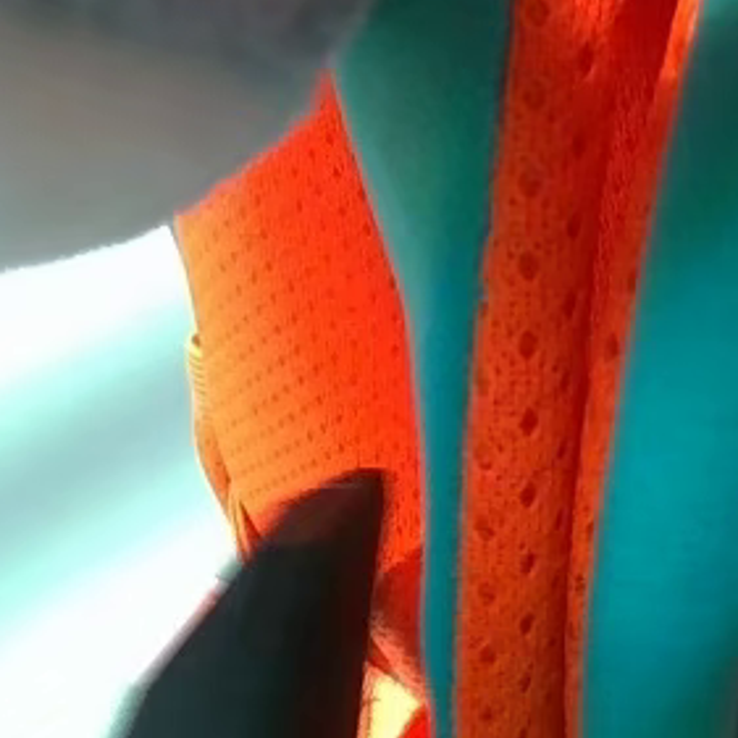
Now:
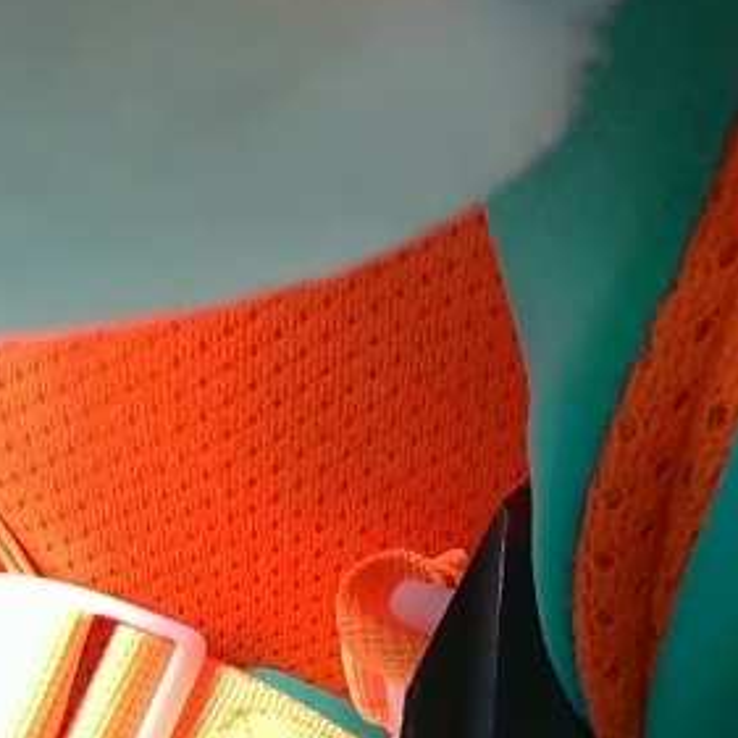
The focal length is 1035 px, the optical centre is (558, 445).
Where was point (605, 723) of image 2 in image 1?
moved
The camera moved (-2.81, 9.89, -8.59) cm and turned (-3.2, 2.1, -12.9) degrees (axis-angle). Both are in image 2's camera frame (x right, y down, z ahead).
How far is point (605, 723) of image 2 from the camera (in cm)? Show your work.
Same point in image 1: it moved, so can't triangulate
Depth by eye ≈ 8.2 cm
